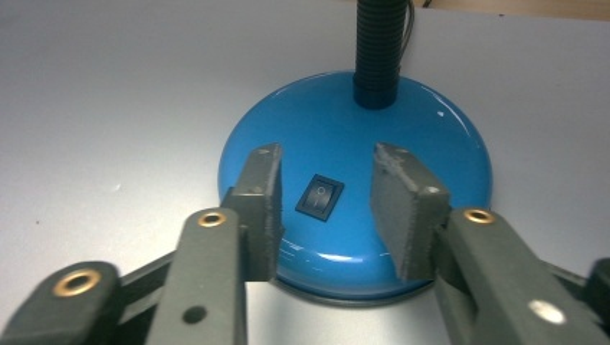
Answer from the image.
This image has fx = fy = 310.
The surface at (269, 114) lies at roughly 18 cm from the camera.
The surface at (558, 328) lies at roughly 5 cm from the camera.
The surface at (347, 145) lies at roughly 16 cm from the camera.
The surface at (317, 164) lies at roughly 15 cm from the camera.
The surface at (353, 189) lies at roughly 14 cm from the camera.
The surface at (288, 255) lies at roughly 13 cm from the camera.
